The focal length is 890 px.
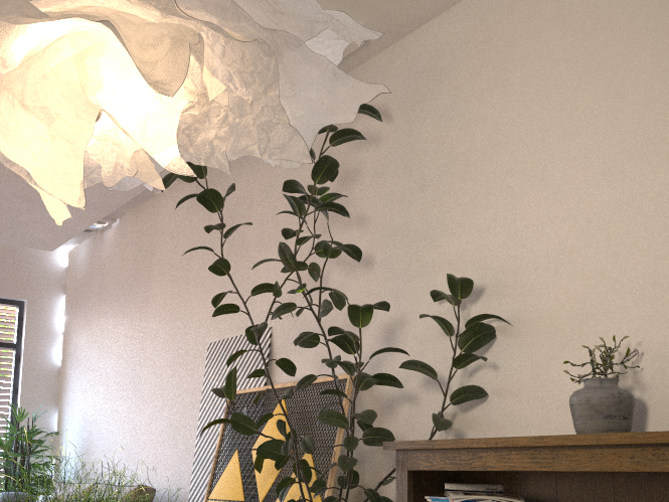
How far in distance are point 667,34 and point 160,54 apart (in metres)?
2.94

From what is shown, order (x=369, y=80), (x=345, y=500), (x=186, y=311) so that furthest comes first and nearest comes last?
(x=186, y=311) > (x=369, y=80) > (x=345, y=500)

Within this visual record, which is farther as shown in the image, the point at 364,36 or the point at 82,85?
the point at 364,36

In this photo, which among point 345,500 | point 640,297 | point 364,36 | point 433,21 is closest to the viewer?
point 364,36

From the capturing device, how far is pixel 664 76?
3.83 m

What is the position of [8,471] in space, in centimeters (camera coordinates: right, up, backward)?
(-357, -241, -940)

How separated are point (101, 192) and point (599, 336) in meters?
5.09

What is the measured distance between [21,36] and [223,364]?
5061 millimetres

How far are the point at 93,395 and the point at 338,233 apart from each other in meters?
4.39

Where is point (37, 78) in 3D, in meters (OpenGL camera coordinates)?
(-0.50, 0.29, -1.50)

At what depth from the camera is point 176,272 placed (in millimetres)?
7592

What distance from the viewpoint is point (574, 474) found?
3.80m

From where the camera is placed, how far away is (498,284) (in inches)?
174

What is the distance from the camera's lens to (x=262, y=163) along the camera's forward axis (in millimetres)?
6599

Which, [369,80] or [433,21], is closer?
[433,21]

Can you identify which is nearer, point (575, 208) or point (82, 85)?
point (82, 85)

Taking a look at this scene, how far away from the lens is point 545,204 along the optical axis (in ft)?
13.9

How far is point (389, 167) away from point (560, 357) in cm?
174

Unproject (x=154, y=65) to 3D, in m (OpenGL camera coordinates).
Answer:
(-0.30, 0.31, -1.49)

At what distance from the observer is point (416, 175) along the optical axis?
5.07 metres

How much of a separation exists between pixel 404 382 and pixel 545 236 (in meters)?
1.18

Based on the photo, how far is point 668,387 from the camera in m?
3.56

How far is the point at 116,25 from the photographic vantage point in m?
1.47
